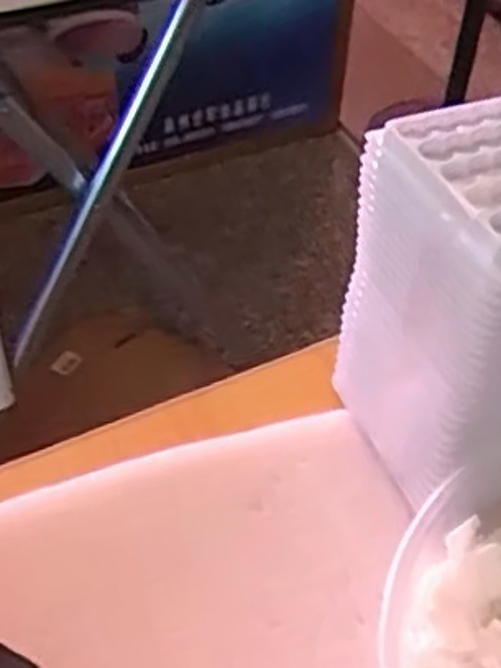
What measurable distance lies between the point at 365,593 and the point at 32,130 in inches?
29.36

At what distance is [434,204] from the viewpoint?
33.4 cm

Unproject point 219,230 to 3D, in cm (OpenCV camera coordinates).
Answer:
(-5.2, -17.8, 164.3)

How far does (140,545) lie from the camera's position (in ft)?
1.220

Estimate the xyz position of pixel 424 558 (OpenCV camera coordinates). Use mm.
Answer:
(69, 89, 355)

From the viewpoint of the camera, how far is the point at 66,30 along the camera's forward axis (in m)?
1.429

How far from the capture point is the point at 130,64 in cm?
151.2

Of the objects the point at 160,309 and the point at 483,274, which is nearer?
the point at 483,274

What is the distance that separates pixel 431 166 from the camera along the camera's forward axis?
0.334 metres

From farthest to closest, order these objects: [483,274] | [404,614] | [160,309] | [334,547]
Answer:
1. [160,309]
2. [334,547]
3. [404,614]
4. [483,274]

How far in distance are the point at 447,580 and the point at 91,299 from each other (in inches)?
47.73

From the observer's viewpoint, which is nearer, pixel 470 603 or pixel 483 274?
pixel 483 274

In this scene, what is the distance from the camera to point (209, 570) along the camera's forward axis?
0.368 m

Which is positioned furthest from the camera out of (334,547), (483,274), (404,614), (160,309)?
(160,309)

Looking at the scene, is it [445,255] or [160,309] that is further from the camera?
[160,309]

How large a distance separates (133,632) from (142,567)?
0.085 ft

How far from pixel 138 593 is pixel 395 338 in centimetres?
15.0

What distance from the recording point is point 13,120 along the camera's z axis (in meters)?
0.979

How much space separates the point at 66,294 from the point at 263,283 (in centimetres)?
34.6

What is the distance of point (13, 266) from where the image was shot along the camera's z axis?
153.5 cm

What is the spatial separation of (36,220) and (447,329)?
1.324 m

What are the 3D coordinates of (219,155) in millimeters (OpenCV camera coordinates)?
(-54, -324, 1729)

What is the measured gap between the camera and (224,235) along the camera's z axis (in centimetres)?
165.0
